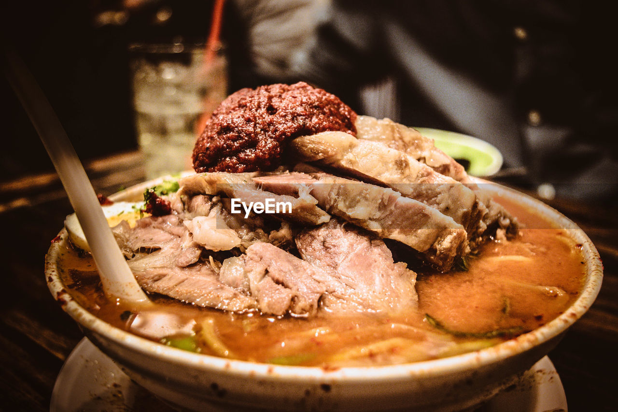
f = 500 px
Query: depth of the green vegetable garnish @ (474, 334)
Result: Seen from the camera, the green vegetable garnish @ (474, 334) lies at a depth of 16.7 cm.
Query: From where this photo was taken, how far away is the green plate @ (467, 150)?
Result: Relative to the camera, the green plate @ (467, 150) sits at a depth of 36.5 cm.
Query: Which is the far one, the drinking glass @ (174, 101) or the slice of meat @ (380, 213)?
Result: Checking the drinking glass @ (174, 101) against the slice of meat @ (380, 213), the farther from the camera turns out to be the drinking glass.
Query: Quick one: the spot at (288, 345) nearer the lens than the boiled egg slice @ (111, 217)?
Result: Yes.
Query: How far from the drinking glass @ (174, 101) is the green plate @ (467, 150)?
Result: The 3D distance between the green plate @ (467, 150) and the drinking glass @ (174, 101) comes to 23.8 cm.
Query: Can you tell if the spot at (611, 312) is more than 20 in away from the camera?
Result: No.
